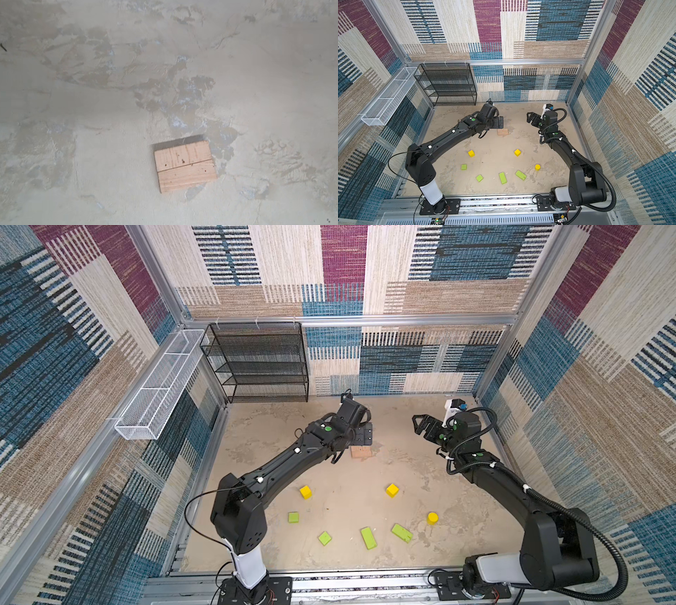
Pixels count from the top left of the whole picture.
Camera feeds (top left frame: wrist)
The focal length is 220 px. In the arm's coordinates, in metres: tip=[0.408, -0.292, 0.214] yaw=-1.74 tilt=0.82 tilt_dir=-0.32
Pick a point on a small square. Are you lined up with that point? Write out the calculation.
Small square: pixel (186, 167)
Where the gripper would land, going straight down: (159, 196)
Error right in the picture ≈ 0.033 m
Error up in the picture ≈ 0.034 m
Picture right, in the arm's axes = (cos(yaw), sin(yaw)) = (cos(-1.74), sin(-1.74)) = (-0.168, -0.986)
Picture up, in the arm's axes = (-sin(yaw), cos(yaw)) = (0.986, -0.168)
Move = error right × picture right + error up × picture up = 0.033 × (-0.168, -0.986) + 0.034 × (0.986, -0.168) = (0.028, -0.038) m
Target = tip + move = (0.408, -0.292) + (0.028, -0.038) = (0.436, -0.330) m
Distance to move = √(0.028² + (-0.038)²) = 0.047 m
Lined up (within 0.02 m)? 0.047 ≥ 0.02, so no
